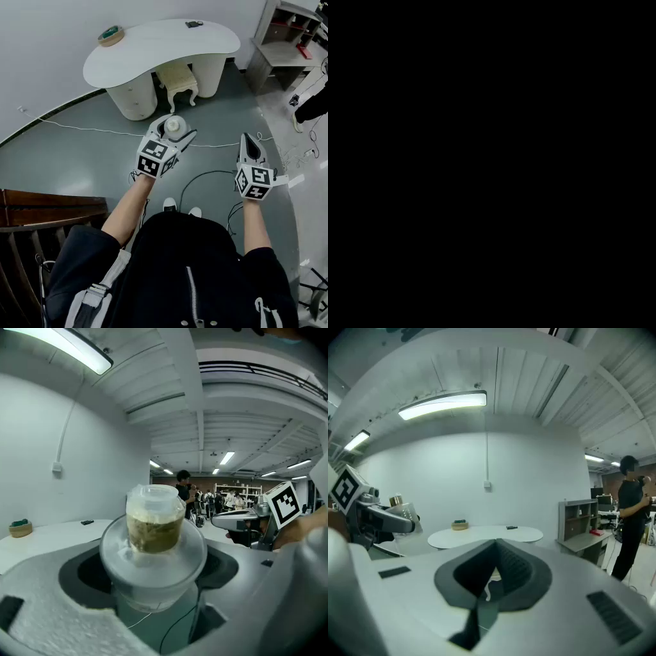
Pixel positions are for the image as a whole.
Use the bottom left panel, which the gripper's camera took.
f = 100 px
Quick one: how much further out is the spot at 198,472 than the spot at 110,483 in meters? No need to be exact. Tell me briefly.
Estimated 4.3m.

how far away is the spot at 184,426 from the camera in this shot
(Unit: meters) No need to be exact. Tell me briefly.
It's 2.0m away.

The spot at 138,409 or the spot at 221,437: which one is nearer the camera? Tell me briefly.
The spot at 138,409 sits closer.

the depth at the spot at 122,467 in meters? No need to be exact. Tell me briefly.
That's 1.6m.

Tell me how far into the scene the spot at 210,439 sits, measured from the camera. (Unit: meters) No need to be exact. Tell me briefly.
Looks like 2.4m.

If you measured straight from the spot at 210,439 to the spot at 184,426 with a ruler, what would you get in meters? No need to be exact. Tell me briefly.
My estimate is 0.9m.

